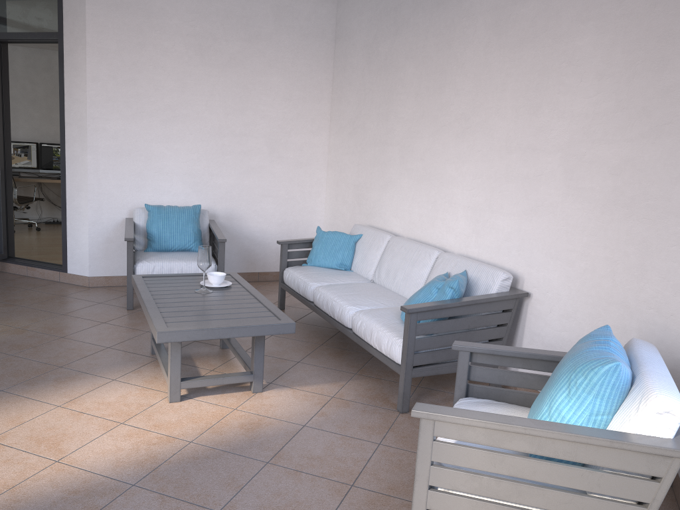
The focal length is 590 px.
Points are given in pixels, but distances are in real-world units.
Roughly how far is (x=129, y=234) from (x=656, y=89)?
3800mm

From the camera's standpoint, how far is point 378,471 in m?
2.61

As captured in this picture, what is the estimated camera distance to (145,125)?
532cm

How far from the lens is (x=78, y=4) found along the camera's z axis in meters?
4.98

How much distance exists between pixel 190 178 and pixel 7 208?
1.84 meters

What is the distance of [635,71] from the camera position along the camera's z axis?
2.77m

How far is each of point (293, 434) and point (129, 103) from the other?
3.63 metres

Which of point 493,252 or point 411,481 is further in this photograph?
point 493,252

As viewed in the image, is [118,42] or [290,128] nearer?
[118,42]

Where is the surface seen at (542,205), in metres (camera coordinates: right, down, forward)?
(1.15, -0.28, 3.33)

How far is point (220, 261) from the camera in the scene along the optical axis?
4939 millimetres

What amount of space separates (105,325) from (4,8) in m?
3.16

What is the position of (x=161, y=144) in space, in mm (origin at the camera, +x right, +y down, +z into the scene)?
(-1638, -1016, 5409)

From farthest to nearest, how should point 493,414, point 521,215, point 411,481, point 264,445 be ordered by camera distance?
point 521,215, point 264,445, point 411,481, point 493,414

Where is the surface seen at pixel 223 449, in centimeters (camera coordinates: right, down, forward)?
(-54, 89, 270)

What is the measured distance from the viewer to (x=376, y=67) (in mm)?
5113

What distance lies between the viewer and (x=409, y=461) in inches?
107

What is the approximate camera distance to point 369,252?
4693 millimetres

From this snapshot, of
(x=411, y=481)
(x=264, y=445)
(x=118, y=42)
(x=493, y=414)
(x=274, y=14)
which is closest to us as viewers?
(x=493, y=414)

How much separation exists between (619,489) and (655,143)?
168 centimetres

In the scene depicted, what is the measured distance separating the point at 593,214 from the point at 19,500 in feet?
9.41

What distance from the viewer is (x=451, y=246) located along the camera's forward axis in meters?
4.14

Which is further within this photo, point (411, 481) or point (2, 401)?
point (2, 401)
